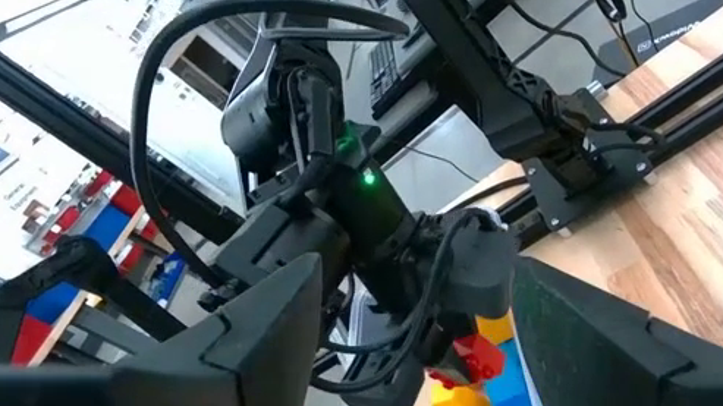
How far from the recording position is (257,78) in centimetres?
28.5

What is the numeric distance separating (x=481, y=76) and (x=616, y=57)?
1.409 meters

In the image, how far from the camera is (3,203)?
3876mm

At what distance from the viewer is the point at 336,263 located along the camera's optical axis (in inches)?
10.44

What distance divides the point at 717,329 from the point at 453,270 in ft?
0.793

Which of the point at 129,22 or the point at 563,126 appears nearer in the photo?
the point at 563,126

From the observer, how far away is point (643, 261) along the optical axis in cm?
45.5

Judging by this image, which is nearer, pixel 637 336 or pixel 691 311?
pixel 637 336

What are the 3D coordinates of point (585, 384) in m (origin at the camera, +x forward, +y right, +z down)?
(0.075, 0.036, 0.029)

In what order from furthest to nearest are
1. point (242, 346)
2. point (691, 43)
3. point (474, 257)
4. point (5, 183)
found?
1. point (5, 183)
2. point (691, 43)
3. point (474, 257)
4. point (242, 346)

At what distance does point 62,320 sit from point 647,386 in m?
3.343

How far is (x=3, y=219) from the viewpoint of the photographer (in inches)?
152.67

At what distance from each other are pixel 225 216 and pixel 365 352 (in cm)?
33.1

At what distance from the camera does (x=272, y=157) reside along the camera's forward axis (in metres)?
0.290

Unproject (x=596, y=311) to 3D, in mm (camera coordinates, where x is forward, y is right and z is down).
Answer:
(76, 38, 17)

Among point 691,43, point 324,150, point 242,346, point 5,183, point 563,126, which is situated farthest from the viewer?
point 5,183

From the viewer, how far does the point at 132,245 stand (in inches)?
161.77

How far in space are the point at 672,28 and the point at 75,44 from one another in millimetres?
3889

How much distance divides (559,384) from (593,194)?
497mm

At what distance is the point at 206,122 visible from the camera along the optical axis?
408.0 cm

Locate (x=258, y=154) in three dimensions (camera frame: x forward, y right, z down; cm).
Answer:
(29.1, -6.2, -3.0)

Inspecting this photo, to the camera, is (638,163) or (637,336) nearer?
(637,336)

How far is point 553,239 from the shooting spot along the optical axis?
562 mm
